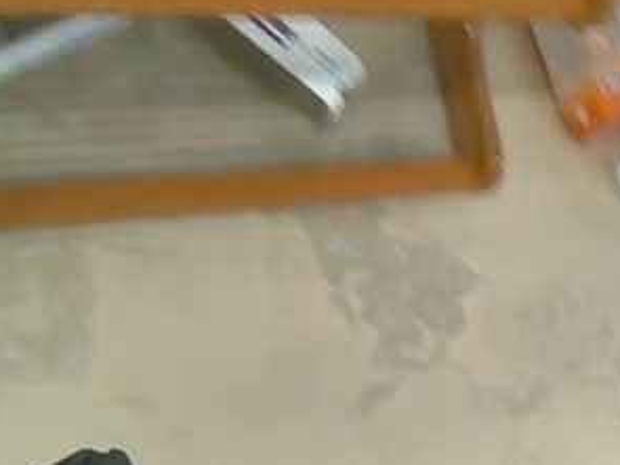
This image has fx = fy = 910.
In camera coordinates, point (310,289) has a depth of 52 centimetres.
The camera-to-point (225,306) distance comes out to 50 centimetres.
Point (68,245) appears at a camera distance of 49 centimetres.
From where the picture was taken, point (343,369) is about 51 centimetres away.
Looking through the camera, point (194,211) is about 50 centimetres away.
